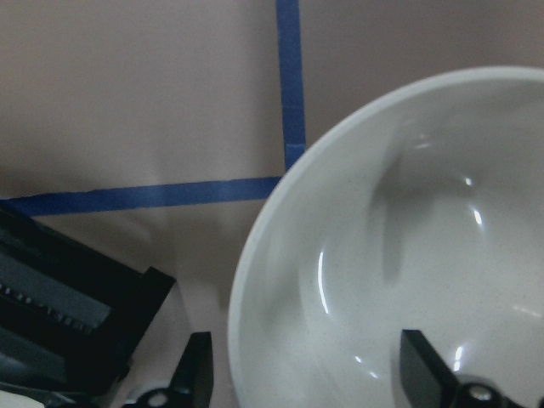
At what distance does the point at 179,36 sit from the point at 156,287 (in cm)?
10.8

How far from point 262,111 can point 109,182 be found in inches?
2.95

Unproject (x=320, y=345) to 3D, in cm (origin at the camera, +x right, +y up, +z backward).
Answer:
(2.1, -6.2, -17.4)

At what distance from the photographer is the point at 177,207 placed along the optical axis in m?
0.18

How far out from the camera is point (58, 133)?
0.17 metres

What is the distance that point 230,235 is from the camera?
184 millimetres

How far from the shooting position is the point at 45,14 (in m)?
0.16

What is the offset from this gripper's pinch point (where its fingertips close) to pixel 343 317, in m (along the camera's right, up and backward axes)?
(0.020, 0.006, -0.022)

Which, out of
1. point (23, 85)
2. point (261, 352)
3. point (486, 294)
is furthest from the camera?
point (486, 294)

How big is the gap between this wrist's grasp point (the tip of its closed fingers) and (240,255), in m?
0.05

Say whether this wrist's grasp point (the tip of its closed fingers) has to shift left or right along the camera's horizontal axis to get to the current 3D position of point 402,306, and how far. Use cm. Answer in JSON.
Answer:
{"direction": "right", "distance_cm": 4.8}

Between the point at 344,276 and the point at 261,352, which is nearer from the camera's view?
the point at 261,352

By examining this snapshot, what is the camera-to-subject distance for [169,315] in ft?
0.62

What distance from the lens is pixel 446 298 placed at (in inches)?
7.36

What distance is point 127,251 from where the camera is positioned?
7.16 inches

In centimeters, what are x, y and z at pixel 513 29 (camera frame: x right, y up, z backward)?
(10.6, 7.8, -17.4)

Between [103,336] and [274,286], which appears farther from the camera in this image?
[274,286]

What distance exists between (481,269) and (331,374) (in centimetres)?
8.6

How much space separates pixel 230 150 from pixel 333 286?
7.8cm

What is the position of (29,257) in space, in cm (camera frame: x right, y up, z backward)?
(-9.1, -1.9, -14.7)

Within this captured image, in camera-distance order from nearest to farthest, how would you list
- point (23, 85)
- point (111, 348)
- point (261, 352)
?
point (111, 348) → point (261, 352) → point (23, 85)

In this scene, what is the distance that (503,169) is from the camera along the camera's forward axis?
6.61 inches

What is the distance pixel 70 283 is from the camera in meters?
0.14

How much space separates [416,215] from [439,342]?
0.209 feet

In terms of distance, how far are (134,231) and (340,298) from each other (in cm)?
9.9

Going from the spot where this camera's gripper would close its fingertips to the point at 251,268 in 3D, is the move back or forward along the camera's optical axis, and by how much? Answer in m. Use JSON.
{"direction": "back", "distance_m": 0.025}
